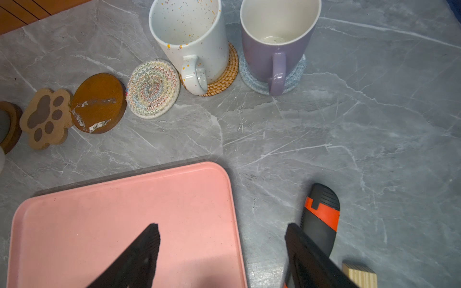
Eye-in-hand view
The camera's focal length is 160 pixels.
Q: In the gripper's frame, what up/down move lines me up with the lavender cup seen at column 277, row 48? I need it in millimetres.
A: Up 91 millimeters
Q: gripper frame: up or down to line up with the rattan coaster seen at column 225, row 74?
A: Up
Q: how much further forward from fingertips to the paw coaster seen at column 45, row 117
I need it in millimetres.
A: Approx. 242 millimeters
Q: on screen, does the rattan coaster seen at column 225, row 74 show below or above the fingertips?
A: Above
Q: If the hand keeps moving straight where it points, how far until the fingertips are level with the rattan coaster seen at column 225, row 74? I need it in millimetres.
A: Approx. 224 millimeters
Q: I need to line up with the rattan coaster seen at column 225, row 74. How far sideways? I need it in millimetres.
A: Right 5 millimeters
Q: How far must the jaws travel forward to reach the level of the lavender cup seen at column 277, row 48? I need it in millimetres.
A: Approx. 134 millimeters
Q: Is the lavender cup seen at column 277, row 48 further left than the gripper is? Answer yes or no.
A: No
